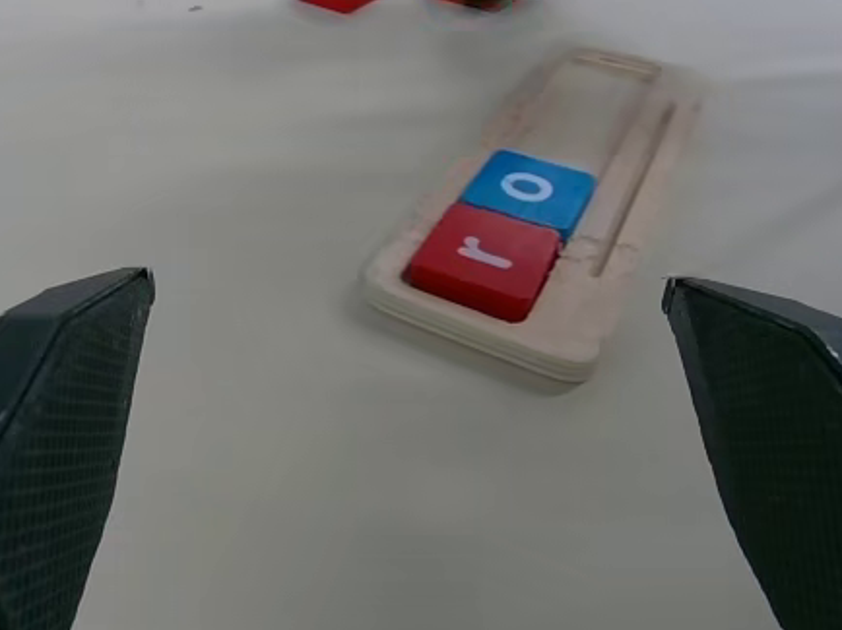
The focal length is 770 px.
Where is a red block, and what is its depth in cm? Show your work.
Pixel: (484, 258)
Endpoints: (427, 238), (543, 280)
Span in pixels = sqrt((543 - 427)**2 + (280 - 238)**2) = 123 px
True span ~ 3.1 cm
Depth = focal length * true span / span in pixels = 770 * 3.1 / 123 = 19.4 cm
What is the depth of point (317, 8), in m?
0.357
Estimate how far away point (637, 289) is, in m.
0.210
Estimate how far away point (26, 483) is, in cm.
6.5
